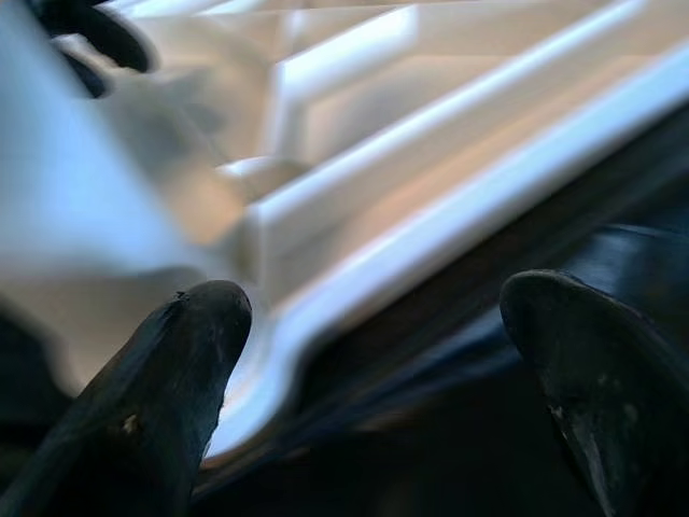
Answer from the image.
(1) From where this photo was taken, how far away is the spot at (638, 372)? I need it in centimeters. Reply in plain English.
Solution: The spot at (638, 372) lies at roughly 6.6 cm from the camera.
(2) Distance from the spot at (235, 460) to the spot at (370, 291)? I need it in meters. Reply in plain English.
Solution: The segment joining the spot at (370, 291) and the spot at (235, 460) has a length of 0.064 m.
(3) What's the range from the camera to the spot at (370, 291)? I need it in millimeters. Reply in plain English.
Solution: The spot at (370, 291) lies at roughly 142 mm from the camera.
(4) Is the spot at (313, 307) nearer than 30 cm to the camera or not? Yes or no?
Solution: Yes.
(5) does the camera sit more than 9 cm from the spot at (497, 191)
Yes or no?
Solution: Yes.
